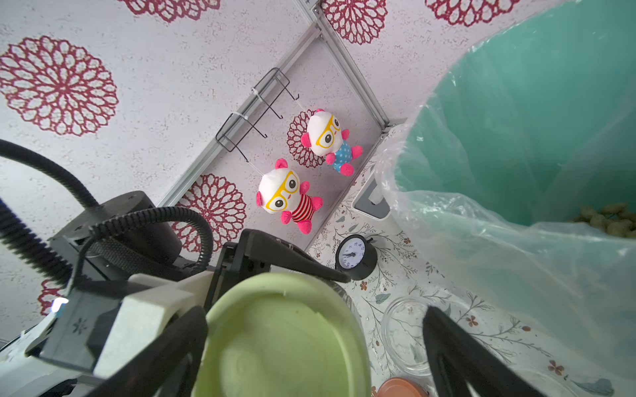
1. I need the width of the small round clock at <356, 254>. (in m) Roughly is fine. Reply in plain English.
Roughly 0.09 meters.
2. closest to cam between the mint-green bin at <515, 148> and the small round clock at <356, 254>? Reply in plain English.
Closer: the mint-green bin
